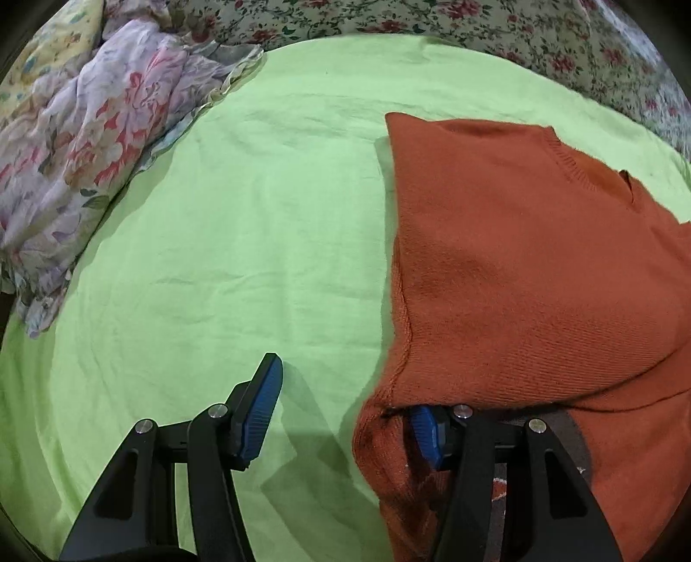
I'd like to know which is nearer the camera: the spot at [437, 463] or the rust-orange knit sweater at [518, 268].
the spot at [437, 463]

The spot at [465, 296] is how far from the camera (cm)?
~11.2 cm

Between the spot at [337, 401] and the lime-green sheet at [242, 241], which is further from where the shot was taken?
the lime-green sheet at [242, 241]

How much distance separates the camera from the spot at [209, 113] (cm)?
~22.7 cm

